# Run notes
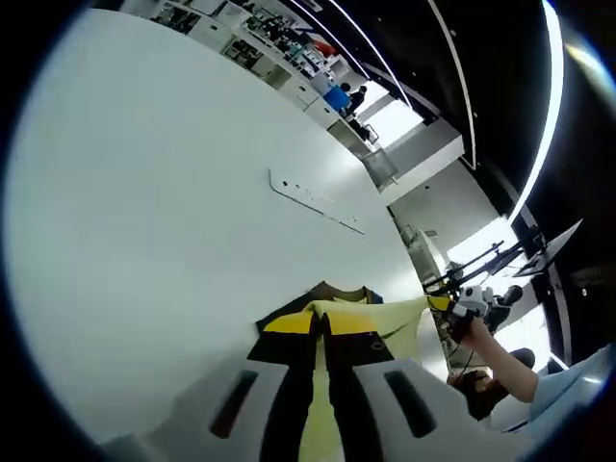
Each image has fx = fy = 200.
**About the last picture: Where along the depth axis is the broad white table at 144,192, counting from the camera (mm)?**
132 millimetres

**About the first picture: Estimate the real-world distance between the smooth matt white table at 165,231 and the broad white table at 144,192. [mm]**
44 millimetres

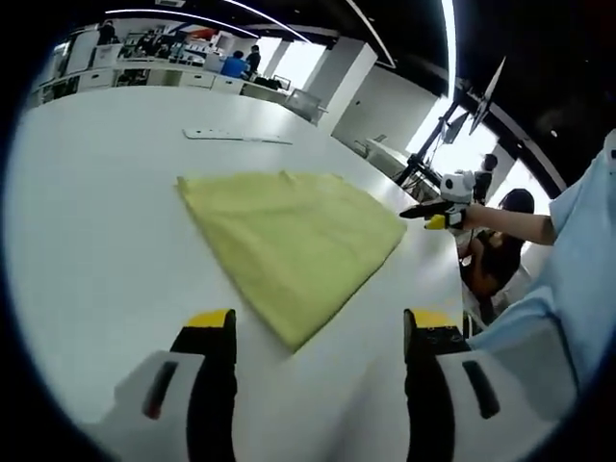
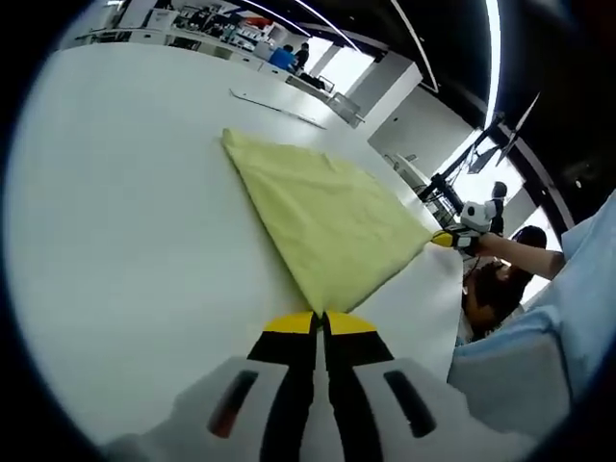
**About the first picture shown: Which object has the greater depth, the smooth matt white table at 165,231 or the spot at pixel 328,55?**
the spot at pixel 328,55

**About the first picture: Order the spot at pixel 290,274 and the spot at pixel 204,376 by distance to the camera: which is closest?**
the spot at pixel 204,376

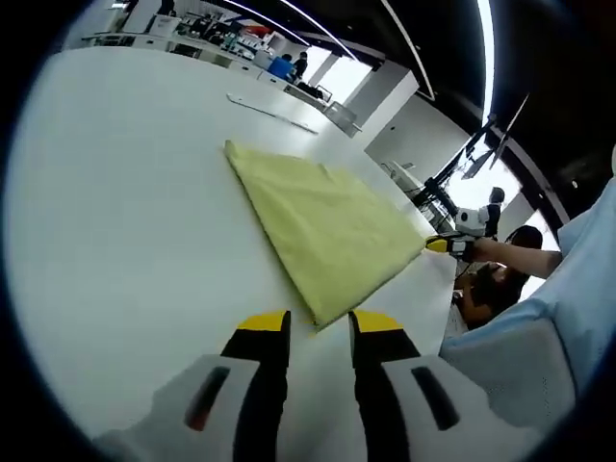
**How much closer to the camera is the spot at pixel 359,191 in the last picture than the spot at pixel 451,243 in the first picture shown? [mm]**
3628 millimetres

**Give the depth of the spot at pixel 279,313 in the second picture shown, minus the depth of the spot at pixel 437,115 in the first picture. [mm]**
-3734 millimetres

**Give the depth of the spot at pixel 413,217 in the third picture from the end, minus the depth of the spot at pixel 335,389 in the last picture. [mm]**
328 millimetres

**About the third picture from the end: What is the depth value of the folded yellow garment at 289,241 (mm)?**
221 millimetres

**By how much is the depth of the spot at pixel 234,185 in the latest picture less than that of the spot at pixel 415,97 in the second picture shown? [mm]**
3584 millimetres

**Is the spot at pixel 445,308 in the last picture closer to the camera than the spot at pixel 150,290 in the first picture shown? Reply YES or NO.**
NO

